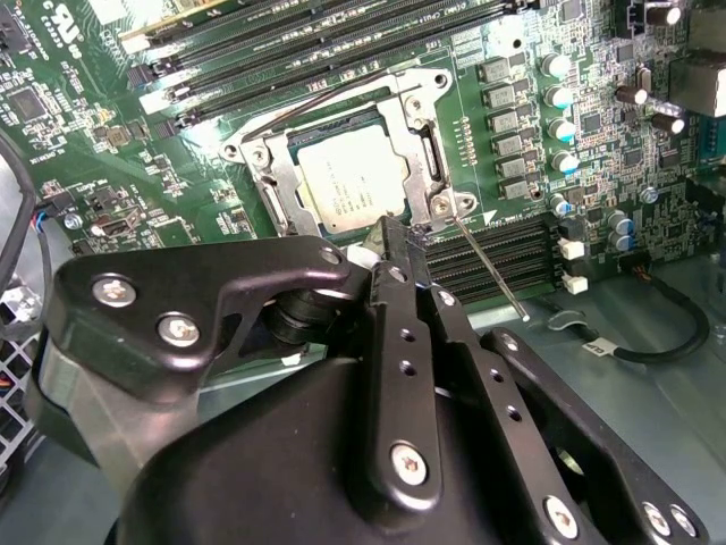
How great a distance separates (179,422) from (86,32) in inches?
6.91

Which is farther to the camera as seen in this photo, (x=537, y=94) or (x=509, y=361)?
(x=537, y=94)

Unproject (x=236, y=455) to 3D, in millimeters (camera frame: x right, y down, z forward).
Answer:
(-17, 26, 61)

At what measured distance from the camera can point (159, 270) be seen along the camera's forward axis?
0.082 meters

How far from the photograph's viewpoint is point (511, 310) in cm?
23.8

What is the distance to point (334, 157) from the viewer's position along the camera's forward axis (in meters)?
0.191

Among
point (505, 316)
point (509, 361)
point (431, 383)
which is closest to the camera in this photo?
point (431, 383)

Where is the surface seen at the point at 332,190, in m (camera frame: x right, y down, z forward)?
(-0.013, -0.035, 0.198)

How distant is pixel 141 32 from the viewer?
0.173 metres

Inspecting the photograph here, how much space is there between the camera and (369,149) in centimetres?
19.0

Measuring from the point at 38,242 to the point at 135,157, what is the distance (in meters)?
0.089

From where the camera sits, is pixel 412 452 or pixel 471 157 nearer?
pixel 412 452

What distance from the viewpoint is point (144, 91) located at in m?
0.184

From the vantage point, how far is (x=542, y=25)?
6.79 inches

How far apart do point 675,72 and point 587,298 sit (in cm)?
10.6

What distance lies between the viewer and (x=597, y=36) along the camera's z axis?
0.175 m

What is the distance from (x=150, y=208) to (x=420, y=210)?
0.127m

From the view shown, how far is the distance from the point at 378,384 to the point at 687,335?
17.5cm

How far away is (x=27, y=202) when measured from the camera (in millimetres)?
189

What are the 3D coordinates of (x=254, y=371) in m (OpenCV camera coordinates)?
(-0.061, 0.058, 0.255)

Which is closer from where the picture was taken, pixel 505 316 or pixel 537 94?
pixel 537 94

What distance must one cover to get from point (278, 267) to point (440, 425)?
0.048m

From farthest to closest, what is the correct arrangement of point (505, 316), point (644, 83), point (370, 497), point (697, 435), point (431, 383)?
point (505, 316) → point (644, 83) → point (697, 435) → point (431, 383) → point (370, 497)
